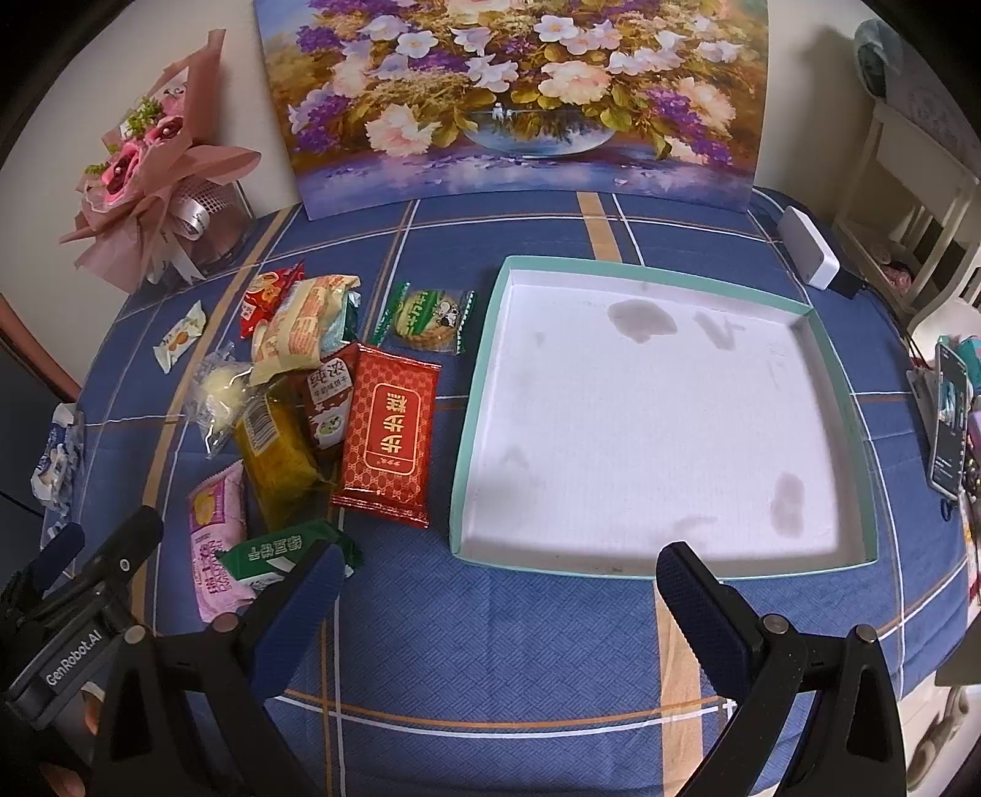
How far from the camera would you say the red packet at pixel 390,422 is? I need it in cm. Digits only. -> 23.3
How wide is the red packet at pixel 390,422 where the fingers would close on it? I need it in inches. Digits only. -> 2.1
